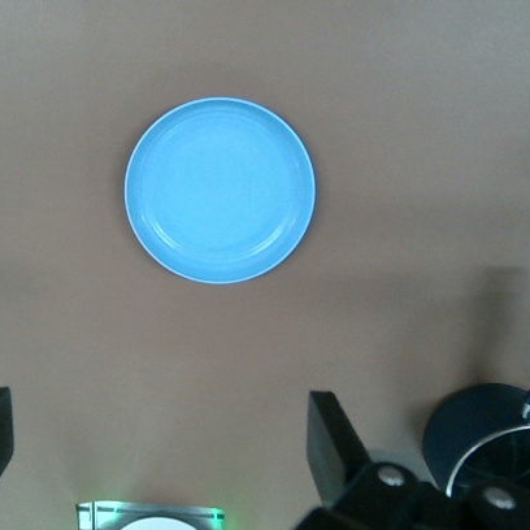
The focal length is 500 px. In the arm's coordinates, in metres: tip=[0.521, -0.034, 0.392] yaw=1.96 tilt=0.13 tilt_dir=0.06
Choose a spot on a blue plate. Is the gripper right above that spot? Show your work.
Blue plate: pixel (221, 190)
Where the gripper would land: (199, 189)
Offset right in the image ~ 0.023 m
Offset up in the image ~ -0.001 m
Image right, in the arm's axes = (cos(yaw), sin(yaw)) = (cos(1.96), sin(1.96)) = (-0.379, 0.925)
Image up, in the arm's axes = (-sin(yaw), cos(yaw)) = (-0.925, -0.379)
Move = offset right * image right + offset up * image up = 0.023 * (-0.379, 0.925) + (-0.001) * (-0.925, -0.379) = (-0.008, 0.022) m
New position = tip + move = (0.521, -0.034) + (-0.008, 0.022) = (0.513, -0.012) m
Length of the move = sqrt((-0.008)**2 + 0.022**2) = 0.023 m
Lined up (within 0.02 m)? 0.023 >= 0.02, so no
